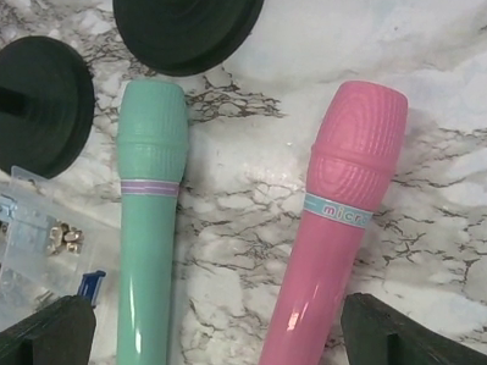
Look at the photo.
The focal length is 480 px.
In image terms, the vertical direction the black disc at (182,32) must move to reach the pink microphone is down.
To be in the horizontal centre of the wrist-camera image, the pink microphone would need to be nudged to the left.
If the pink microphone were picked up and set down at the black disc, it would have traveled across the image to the left.
